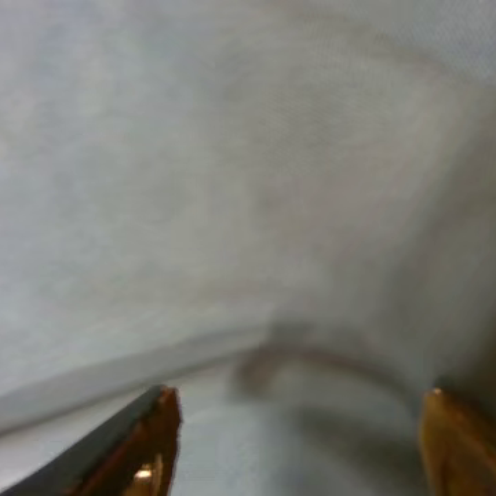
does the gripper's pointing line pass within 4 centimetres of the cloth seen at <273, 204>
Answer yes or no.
Yes.

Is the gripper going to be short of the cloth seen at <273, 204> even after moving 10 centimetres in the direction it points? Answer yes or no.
No.

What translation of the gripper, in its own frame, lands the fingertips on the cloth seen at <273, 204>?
Left by 0.8 centimetres, then up by 2.8 centimetres, then forward by 5.1 centimetres.

